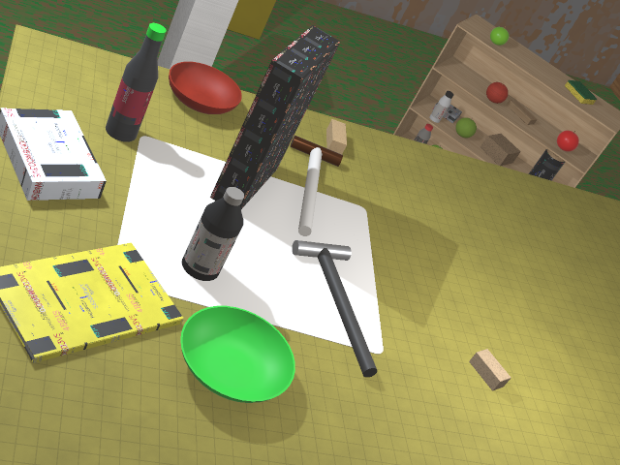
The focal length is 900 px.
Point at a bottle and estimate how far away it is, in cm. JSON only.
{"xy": [214, 236], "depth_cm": 142.9}
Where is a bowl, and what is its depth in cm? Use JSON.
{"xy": [237, 354], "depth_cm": 139.6}
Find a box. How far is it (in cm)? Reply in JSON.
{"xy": [336, 137], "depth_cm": 194.2}
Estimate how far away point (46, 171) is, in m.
1.466
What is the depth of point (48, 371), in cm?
123.4
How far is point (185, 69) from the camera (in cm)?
189.9
